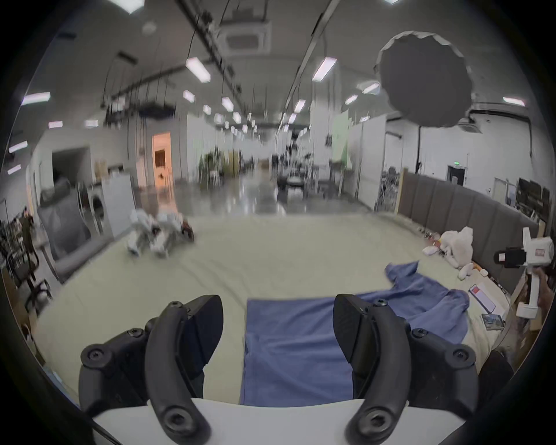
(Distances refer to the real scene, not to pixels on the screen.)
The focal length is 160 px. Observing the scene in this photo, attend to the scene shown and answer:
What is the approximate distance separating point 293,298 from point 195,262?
1.274 ft

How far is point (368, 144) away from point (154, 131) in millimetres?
7853

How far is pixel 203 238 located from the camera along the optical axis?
749mm

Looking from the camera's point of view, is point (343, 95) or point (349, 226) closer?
point (349, 226)

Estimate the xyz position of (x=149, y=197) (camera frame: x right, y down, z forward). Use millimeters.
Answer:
(-3971, -785, 4020)

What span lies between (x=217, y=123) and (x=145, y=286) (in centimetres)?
740.4

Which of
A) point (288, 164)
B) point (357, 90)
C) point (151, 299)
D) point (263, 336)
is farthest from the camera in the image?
point (357, 90)

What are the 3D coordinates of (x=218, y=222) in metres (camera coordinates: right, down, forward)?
(-0.356, 0.000, 0.936)

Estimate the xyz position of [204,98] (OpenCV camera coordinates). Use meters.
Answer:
(-3.220, -5.396, 5.334)

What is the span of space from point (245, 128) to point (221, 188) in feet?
10.981

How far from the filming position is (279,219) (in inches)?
39.50

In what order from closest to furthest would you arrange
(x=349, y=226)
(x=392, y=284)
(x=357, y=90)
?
(x=392, y=284) → (x=349, y=226) → (x=357, y=90)

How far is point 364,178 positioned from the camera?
305.9 centimetres

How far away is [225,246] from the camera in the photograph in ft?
2.278

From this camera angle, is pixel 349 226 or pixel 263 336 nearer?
pixel 263 336

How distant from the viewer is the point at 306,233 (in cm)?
82.6

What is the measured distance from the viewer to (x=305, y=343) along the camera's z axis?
0.293 m

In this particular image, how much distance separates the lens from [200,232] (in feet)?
2.653

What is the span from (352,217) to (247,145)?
6.556 m

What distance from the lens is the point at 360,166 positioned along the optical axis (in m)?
3.187

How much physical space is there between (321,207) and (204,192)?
3.284 metres

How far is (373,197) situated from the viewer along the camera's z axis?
2.713 metres

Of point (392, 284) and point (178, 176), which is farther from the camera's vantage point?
point (178, 176)
